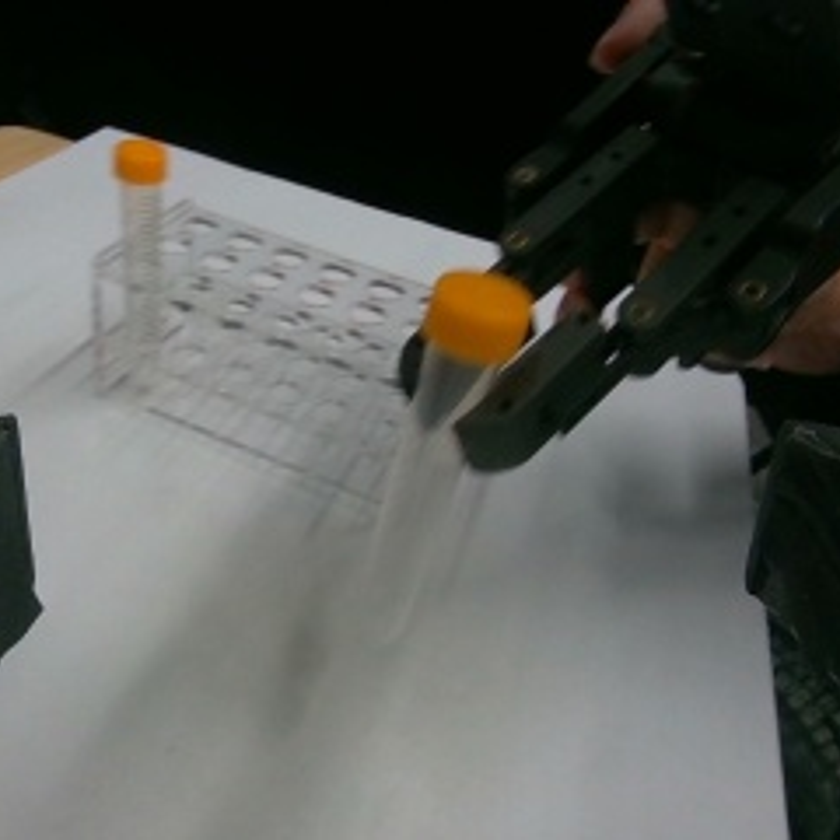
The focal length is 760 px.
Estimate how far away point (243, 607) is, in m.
0.287
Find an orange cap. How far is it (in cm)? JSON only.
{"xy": [474, 323], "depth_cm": 15.3}
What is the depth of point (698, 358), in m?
0.171
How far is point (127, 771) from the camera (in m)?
0.234
